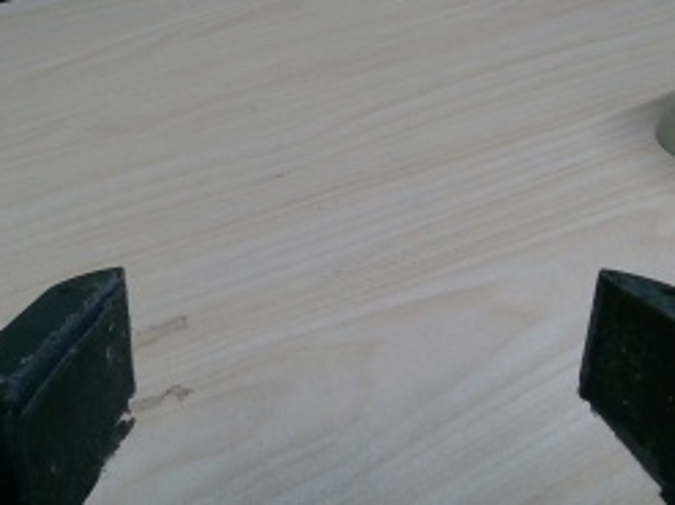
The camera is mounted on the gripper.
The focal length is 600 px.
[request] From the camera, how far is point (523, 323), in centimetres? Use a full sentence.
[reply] The depth of point (523, 323) is 19.3 cm.
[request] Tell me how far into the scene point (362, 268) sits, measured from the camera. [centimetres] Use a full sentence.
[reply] Point (362, 268) has a depth from the camera of 21.1 cm.
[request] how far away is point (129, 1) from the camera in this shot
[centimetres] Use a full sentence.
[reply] From the lens, point (129, 1) is about 36.1 cm away.
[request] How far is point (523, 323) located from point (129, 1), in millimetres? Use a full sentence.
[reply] Measured in 3D, the distance from point (523, 323) to point (129, 1) is 308 mm.
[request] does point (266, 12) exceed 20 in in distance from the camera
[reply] No
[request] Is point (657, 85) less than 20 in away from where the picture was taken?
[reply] Yes
